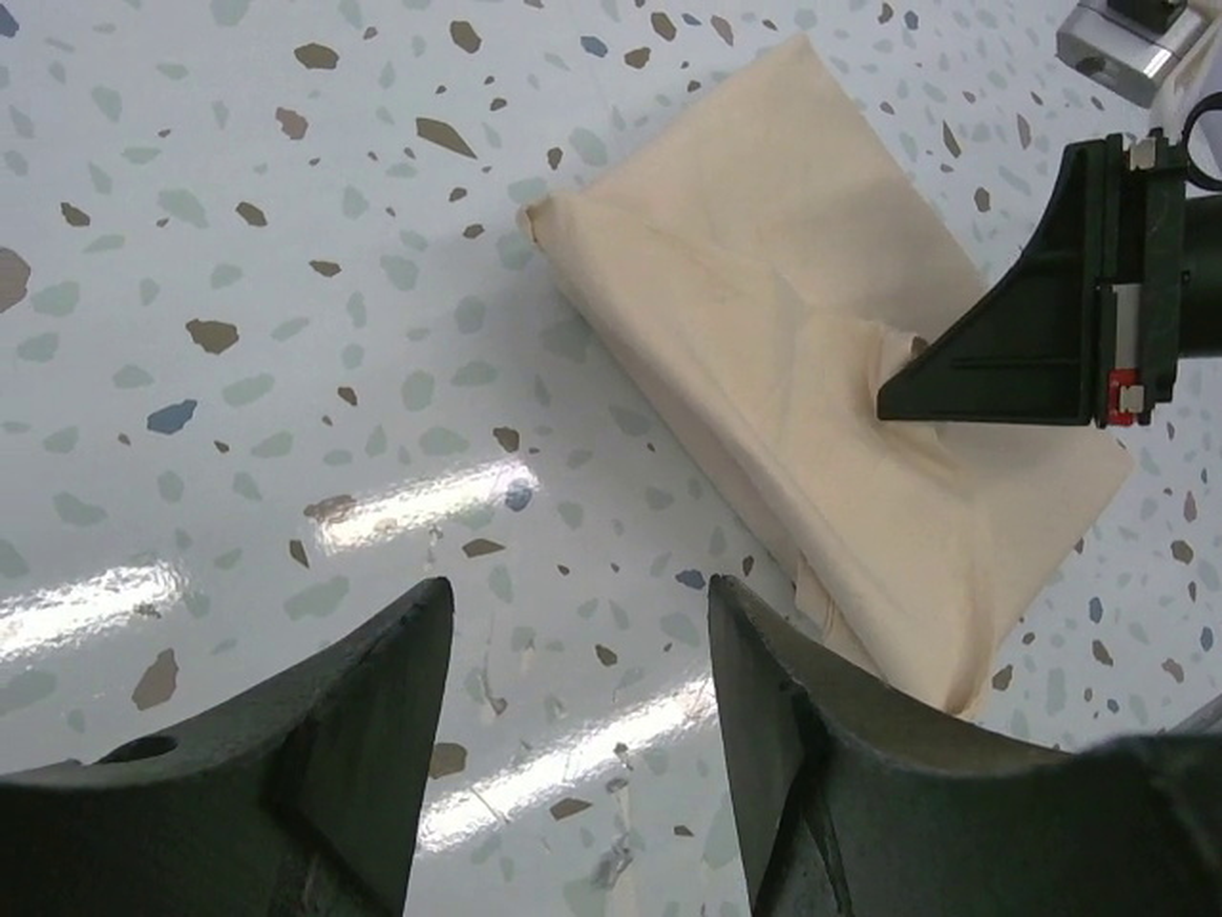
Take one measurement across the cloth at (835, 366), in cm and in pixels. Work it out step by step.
Real span ≈ 26.6 cm
Opposite edges: (658, 137), (1022, 609)
Apparent span = √((1022 − 658)² + (609 − 137)²) = 596 px
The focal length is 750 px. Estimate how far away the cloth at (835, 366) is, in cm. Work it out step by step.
Distance = focal length × real span ÷ apparent span = 750 × 26.6 ÷ 596 = 33.5 cm
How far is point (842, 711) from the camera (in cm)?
8.0
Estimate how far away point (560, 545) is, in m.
0.34
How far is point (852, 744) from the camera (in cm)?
6.8
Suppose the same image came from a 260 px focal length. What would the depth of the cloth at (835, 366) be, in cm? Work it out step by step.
Distance = focal length × real span ÷ apparent span = 260 × 26.6 ÷ 596 = 11.6 cm
